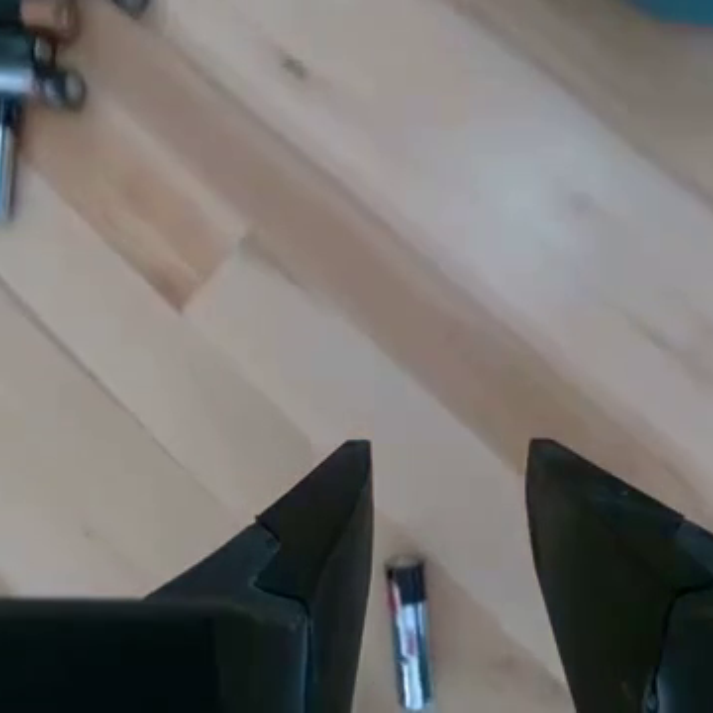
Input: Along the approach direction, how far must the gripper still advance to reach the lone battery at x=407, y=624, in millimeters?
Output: 81 mm.
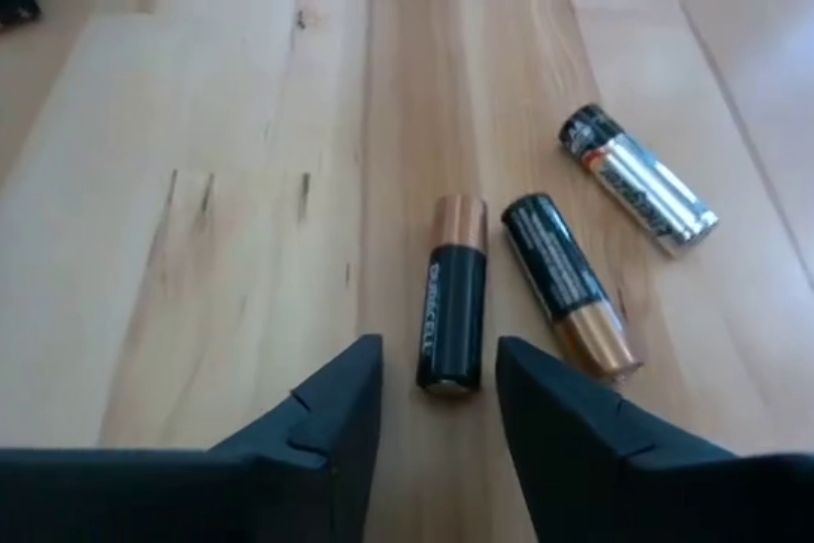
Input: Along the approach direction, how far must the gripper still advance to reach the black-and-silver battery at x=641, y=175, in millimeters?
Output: 34 mm.
